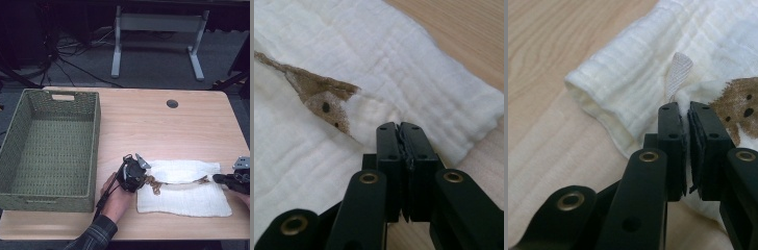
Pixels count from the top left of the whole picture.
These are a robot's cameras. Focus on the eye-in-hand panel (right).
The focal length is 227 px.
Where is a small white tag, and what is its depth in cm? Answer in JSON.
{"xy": [679, 73], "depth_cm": 11.7}
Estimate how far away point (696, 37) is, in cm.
12.8
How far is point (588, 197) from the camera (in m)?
0.062
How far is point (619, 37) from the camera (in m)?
0.118
